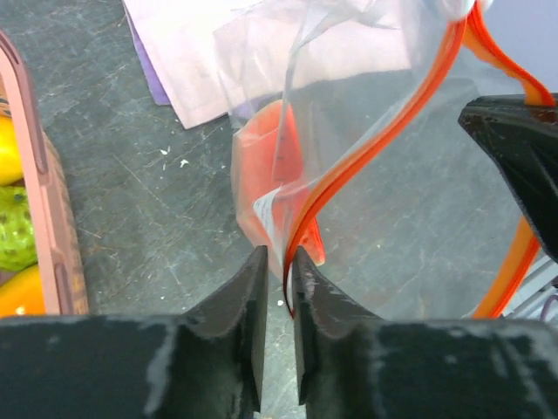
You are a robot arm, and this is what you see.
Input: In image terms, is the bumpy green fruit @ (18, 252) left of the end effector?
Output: Yes
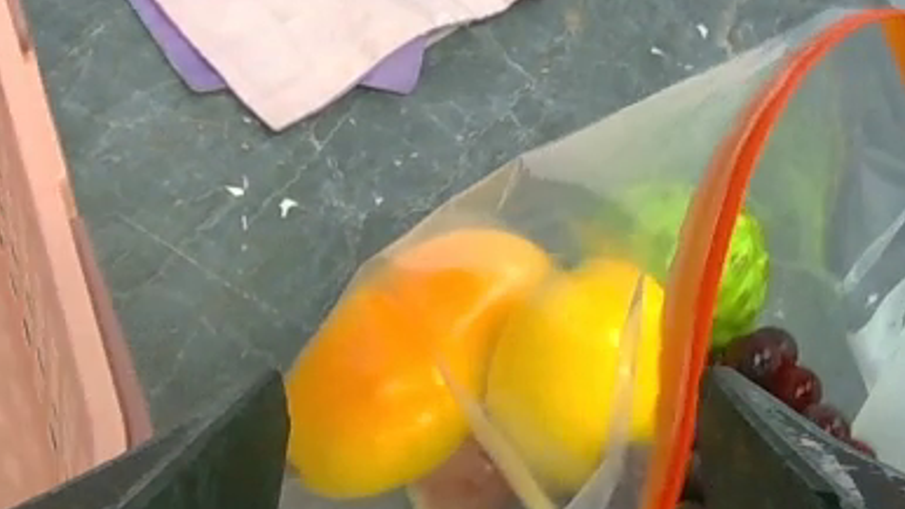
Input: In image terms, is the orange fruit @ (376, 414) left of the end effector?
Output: Yes
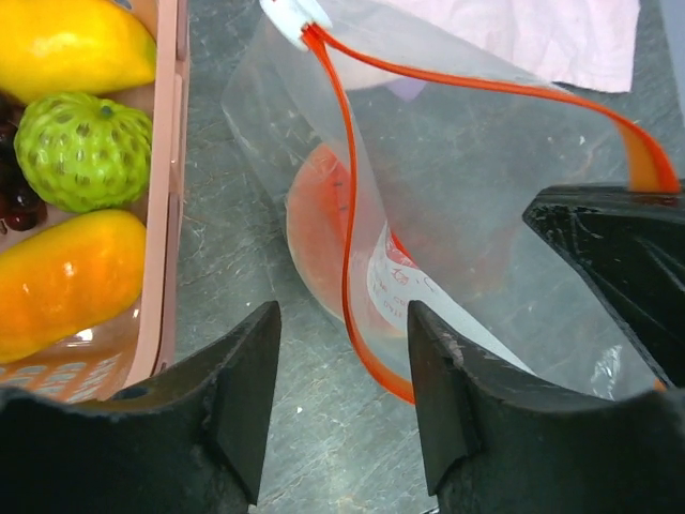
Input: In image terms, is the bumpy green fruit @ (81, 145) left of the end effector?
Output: Yes
